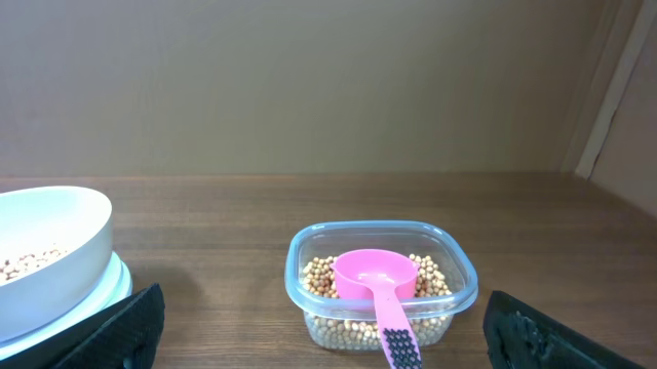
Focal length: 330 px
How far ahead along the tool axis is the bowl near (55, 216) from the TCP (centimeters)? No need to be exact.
Looks like 23 centimeters.

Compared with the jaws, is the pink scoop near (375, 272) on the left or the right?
Looks like right.

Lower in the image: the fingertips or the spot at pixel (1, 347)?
The spot at pixel (1, 347) is lower in the image.

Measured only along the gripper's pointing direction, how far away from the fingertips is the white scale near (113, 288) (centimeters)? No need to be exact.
17 centimeters.

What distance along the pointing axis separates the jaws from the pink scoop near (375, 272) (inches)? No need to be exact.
Approximately 7 inches.

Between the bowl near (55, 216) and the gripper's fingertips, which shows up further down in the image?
In the image, the gripper's fingertips appear further down.

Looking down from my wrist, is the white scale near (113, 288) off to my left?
yes

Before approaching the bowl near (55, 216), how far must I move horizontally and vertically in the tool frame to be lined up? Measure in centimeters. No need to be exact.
To center the bowl near (55, 216) on the tool axis, the gripper moves 28 centimeters to the left and 10 centimeters down.

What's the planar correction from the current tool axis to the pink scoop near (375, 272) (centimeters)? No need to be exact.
In the gripper's own frame, pointing the fingers straight at the pink scoop near (375, 272) calls for a shift of 5 centimeters to the right and 14 centimeters down.

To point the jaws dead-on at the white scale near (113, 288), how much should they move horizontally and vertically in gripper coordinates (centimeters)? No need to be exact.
To line the gripper up with the white scale near (113, 288) in its own frame, it should move 20 centimeters to the left and 15 centimeters down.

